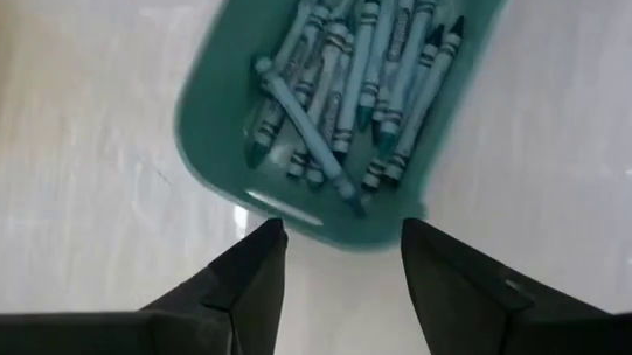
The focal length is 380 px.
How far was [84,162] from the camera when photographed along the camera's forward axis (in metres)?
0.204

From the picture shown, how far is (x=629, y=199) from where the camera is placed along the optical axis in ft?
0.619

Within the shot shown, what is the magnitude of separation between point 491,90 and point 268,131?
0.386 feet

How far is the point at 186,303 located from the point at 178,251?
0.146 metres

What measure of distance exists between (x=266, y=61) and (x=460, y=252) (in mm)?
139

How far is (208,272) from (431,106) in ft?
0.479

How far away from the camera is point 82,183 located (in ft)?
0.665

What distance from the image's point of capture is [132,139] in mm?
204

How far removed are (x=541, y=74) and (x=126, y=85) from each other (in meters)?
0.223

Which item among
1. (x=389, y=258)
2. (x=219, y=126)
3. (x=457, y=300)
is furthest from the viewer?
(x=389, y=258)

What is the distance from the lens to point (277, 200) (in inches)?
6.69

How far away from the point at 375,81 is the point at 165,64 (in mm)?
116

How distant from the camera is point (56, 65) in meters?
0.210

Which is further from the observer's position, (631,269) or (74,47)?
(74,47)

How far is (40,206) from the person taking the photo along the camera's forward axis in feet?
0.665

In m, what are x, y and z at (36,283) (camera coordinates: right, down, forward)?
(-0.150, 0.057, 0.199)

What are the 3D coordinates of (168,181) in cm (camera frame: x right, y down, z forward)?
(-7.9, 0.2, 20.1)

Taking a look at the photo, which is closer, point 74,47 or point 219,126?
point 219,126

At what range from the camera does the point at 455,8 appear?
0.194m

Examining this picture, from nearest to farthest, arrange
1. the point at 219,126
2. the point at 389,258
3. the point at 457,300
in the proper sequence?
the point at 457,300, the point at 219,126, the point at 389,258

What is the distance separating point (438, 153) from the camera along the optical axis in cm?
19.5

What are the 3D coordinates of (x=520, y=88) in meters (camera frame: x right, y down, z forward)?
(0.106, -0.046, 0.197)
